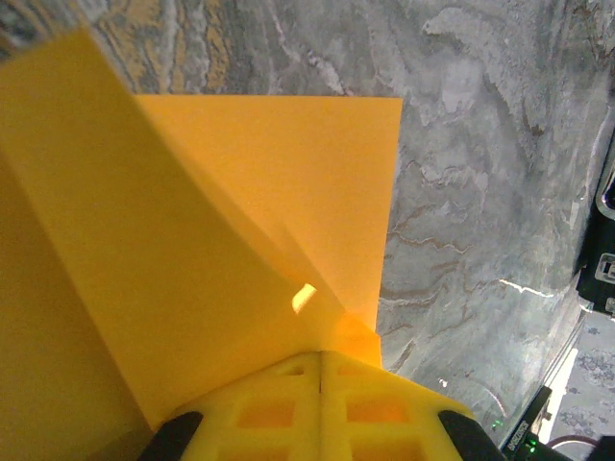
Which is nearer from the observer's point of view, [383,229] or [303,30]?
[303,30]

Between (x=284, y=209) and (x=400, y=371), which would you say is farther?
(x=400, y=371)

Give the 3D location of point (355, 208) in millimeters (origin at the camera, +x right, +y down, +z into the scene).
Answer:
(10, -5, 88)

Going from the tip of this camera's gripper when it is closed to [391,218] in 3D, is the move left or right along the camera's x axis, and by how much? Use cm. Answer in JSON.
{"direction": "right", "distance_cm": 2.0}

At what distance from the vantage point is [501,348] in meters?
0.231

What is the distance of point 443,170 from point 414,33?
0.140ft

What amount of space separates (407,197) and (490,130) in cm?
5.3

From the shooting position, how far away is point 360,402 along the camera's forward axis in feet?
0.230

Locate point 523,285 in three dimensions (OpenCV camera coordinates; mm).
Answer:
(129, 33, 228)

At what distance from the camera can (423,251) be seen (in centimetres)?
12.0

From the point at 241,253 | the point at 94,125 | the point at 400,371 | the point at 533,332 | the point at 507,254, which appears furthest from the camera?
the point at 533,332

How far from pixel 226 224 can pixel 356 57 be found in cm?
4.3

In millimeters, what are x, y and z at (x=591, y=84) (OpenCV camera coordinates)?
(162, -85, 217)

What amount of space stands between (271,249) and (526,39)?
12.7cm

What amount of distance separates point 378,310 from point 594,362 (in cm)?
66.2

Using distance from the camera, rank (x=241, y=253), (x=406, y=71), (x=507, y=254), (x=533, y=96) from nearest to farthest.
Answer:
(x=241, y=253) < (x=406, y=71) < (x=533, y=96) < (x=507, y=254)

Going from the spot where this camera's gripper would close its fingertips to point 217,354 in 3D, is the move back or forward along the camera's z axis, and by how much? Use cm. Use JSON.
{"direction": "back", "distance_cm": 2.3}

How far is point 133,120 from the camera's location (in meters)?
0.049

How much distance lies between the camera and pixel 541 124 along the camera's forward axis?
0.171 meters

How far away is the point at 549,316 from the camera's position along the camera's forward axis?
32.7 cm

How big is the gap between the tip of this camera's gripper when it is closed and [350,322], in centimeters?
1.5

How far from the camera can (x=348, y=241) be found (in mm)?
89

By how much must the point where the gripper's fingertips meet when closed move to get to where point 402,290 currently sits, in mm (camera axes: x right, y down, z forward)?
(27, -17, 24)

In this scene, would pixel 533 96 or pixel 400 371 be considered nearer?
pixel 400 371

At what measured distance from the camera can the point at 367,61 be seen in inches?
3.10

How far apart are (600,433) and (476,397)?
22.64 inches

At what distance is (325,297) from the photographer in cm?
8.8
